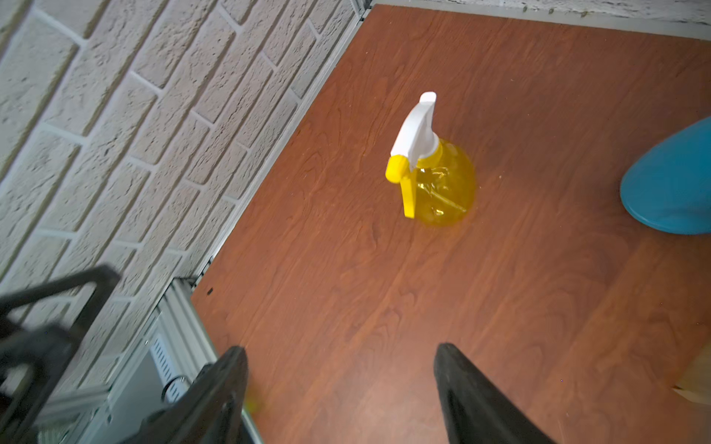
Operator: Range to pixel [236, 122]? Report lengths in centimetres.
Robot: 50.7 centimetres.
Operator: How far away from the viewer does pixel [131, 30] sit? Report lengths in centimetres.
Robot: 34.7 centimetres.
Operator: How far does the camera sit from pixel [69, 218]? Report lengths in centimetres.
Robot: 39.9 centimetres.
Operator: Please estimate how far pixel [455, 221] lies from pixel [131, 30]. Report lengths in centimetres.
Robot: 51.3 centimetres.
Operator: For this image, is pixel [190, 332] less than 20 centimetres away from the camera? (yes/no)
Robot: No.
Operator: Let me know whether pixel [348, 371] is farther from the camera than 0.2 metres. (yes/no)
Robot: Yes.
